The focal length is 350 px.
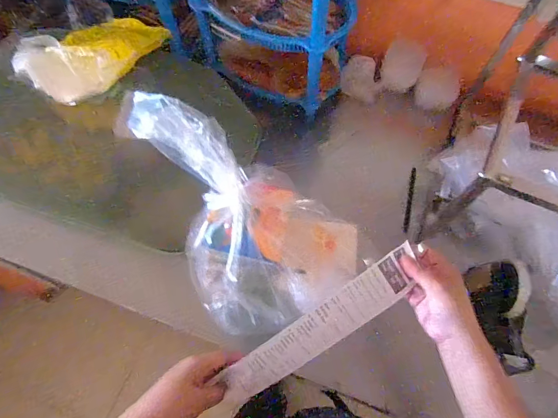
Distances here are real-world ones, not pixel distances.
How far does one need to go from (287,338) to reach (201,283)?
13.3 cm

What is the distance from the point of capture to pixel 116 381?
0.590 m

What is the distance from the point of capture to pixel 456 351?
368 millimetres

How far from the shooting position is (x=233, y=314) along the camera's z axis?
452 mm

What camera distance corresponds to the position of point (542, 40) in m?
0.448

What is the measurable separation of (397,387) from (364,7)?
0.707 meters

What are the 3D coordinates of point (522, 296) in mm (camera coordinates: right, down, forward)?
(351, 127, 484)

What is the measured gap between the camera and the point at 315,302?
43.9cm

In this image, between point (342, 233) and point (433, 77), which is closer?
point (342, 233)

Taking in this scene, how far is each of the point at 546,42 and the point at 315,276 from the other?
1.437ft

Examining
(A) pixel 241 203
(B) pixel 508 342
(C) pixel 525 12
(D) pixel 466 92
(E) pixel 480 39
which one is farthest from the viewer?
(D) pixel 466 92

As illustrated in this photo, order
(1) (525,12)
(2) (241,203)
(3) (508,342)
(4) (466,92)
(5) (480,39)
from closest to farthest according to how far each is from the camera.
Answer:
(2) (241,203) → (3) (508,342) → (1) (525,12) → (5) (480,39) → (4) (466,92)

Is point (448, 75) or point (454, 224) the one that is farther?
point (448, 75)

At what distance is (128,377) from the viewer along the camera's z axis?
598 mm

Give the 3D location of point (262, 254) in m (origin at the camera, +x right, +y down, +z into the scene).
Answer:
(-0.019, 0.056, 0.432)

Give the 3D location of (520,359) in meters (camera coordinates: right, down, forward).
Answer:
(0.336, 0.210, 0.467)

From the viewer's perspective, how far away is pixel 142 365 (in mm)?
615

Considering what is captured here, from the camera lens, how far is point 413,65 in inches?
28.09

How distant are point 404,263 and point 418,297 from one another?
6.4 cm

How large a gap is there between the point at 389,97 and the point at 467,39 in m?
0.177

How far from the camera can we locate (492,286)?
51.3cm

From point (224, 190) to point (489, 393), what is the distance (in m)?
0.365

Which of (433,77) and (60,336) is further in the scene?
(433,77)
